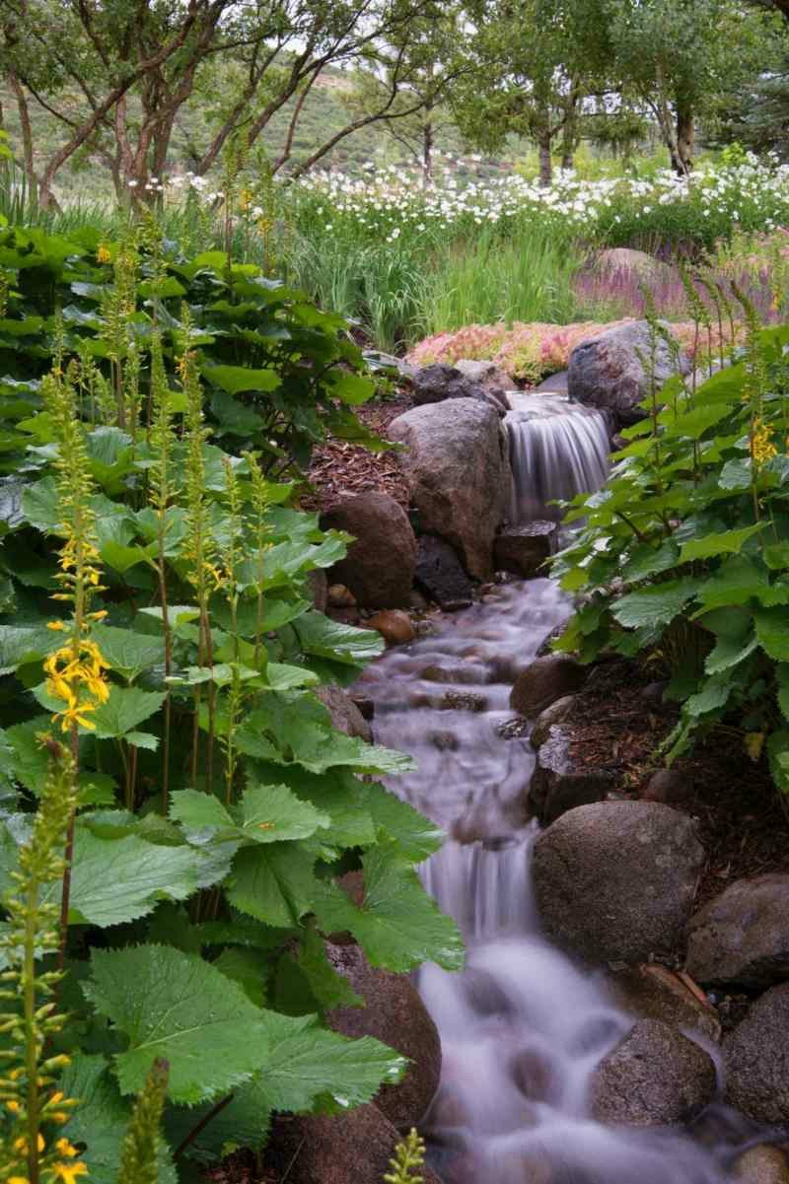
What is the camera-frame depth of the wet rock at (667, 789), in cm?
351.0
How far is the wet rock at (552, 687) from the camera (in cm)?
463.3
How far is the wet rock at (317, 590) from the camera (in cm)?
502.0
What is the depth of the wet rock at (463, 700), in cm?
488.3
